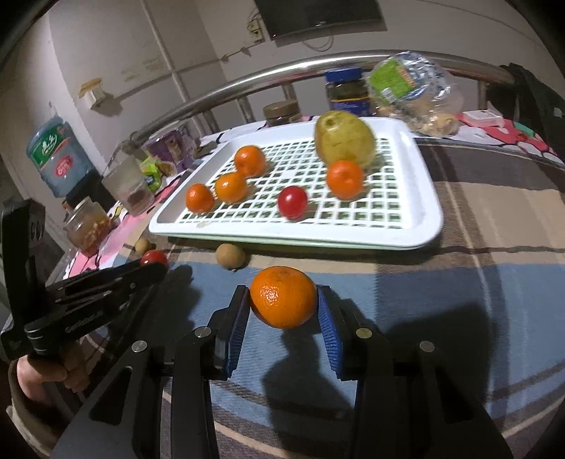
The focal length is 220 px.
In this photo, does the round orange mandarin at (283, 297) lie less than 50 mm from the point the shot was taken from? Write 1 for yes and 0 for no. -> 0
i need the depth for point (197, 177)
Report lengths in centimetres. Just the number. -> 31.5
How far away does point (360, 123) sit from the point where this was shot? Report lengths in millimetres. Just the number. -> 187
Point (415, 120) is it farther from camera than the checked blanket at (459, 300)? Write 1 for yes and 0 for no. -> 1
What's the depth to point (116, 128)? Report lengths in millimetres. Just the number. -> 724
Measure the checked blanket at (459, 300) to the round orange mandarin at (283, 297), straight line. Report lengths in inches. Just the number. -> 5.0
